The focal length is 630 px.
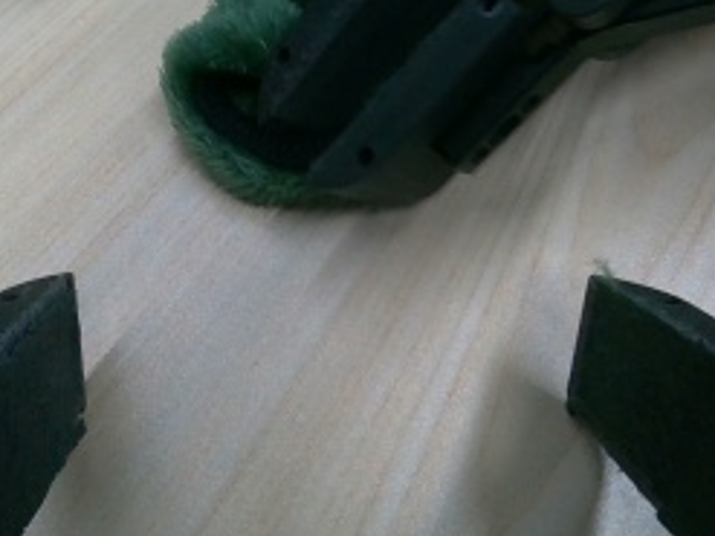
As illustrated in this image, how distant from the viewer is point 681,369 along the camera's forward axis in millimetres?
73

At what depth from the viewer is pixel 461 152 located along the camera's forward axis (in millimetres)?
104

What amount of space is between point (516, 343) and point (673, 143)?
6.0 centimetres

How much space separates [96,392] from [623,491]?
8.5 centimetres

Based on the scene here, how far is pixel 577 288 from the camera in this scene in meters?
0.120

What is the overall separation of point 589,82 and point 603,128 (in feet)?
0.042

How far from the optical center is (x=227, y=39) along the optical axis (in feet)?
0.361

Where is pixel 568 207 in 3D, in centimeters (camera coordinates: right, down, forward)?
(4.0, -1.2, 12.8)

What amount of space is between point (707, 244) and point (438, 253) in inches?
2.02

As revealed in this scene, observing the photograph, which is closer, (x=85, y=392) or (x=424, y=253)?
(x=85, y=392)

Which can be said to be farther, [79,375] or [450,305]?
[450,305]

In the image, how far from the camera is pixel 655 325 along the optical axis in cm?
7.7

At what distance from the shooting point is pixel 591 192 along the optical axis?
13.1cm

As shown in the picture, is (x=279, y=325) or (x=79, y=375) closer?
(x=79, y=375)

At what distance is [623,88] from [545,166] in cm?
3.0

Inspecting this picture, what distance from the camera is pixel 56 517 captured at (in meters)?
0.090

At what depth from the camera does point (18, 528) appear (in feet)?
0.221

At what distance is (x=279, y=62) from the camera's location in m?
0.108

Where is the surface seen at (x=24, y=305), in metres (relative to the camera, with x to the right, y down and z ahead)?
(-0.042, 0.005, 0.074)

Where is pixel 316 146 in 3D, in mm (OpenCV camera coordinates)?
(-8, -23, 117)

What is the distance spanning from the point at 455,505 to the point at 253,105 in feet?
0.255
